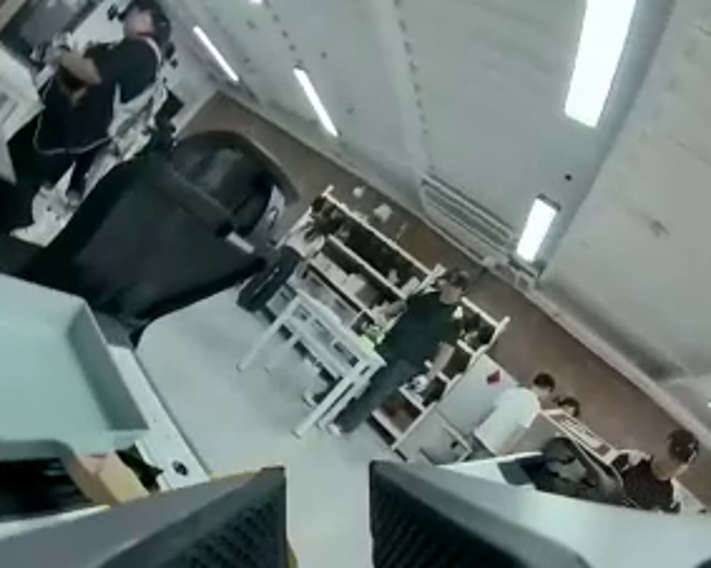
[request] Give the depth of the point at (224, 275) relative to the camera. Use m. Use a full sentence.
[reply] From the lens, the point at (224, 275) is about 0.88 meters away.
[request] Please report the distance between the lens and the point at (295, 420). Use m. Use a full sentence.
[reply] In camera coordinates, the point at (295, 420) has a depth of 2.86 meters.
[request] What distance separates the point at (8, 345) from the camera, in m? Use a full sentence.
[reply] From the lens, the point at (8, 345) is about 0.30 meters away.
[request] Give an estimate of the distance between the point at (8, 345) and the point at (33, 134). Use m. Use a full sentence.
[reply] From the point at (8, 345) to the point at (33, 134) it is 1.55 meters.
[request] If I'm looking through this camera, how far away is the point at (33, 134), in m? Use a full sentence.
[reply] The camera is separated from the point at (33, 134) by 1.23 meters.
